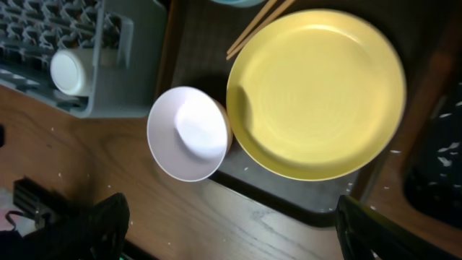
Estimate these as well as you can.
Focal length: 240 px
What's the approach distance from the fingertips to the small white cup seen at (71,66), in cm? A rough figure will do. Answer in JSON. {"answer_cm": 21}
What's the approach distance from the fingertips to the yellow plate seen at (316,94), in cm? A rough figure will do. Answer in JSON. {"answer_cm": 19}
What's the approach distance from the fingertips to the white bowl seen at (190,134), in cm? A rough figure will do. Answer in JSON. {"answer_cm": 24}
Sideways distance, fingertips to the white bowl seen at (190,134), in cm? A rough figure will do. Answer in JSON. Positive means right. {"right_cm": -6}
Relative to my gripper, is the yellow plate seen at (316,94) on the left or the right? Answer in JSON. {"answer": "right"}
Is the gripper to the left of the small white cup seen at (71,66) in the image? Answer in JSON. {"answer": false}
